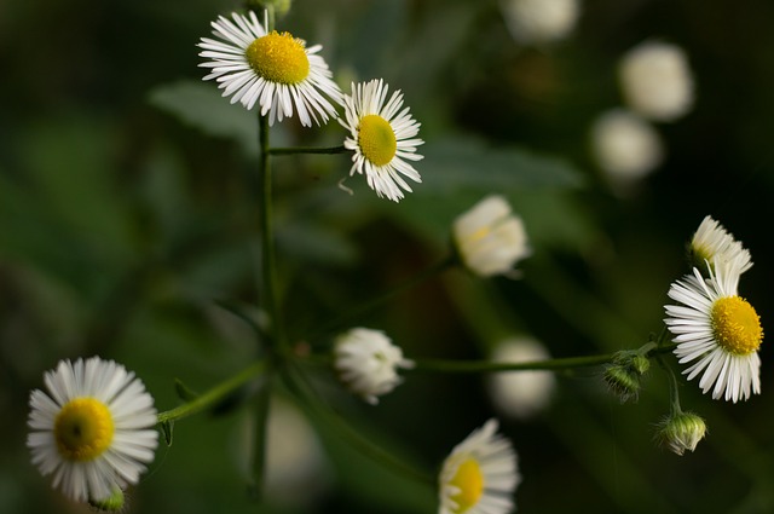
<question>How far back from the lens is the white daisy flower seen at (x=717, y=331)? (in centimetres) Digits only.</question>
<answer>15.9</answer>
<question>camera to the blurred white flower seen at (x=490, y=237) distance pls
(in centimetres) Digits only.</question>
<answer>19.4</answer>
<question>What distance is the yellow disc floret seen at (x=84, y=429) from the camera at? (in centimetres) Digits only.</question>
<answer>14.8</answer>
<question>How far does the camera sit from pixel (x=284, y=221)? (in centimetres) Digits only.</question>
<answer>23.9</answer>
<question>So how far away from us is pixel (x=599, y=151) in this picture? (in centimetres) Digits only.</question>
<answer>28.9</answer>
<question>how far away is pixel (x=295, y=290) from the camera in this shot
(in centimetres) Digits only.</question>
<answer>26.1</answer>
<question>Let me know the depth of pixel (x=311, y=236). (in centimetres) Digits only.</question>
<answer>23.7</answer>
